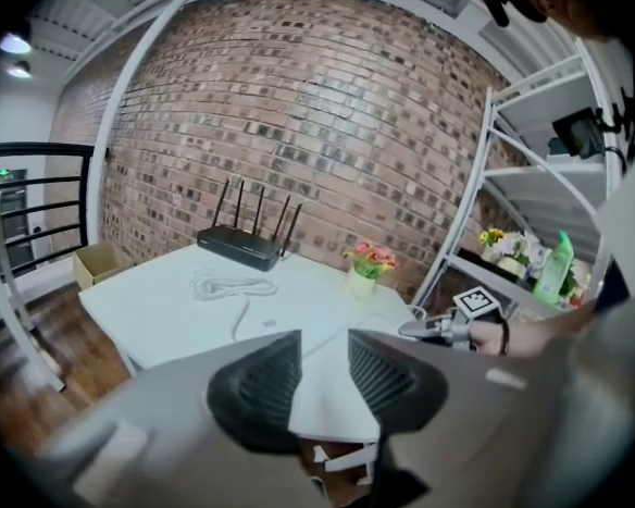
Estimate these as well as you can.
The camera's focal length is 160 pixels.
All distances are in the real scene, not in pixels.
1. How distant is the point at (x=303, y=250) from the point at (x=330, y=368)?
about 19.6 in
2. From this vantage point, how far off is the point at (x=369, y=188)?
about 23.9 in
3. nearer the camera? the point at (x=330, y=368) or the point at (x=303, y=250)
the point at (x=330, y=368)
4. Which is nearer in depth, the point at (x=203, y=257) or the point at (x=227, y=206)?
the point at (x=203, y=257)
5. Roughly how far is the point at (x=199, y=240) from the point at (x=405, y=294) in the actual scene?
about 34.1 in
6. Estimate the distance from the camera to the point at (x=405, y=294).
about 28.8 in
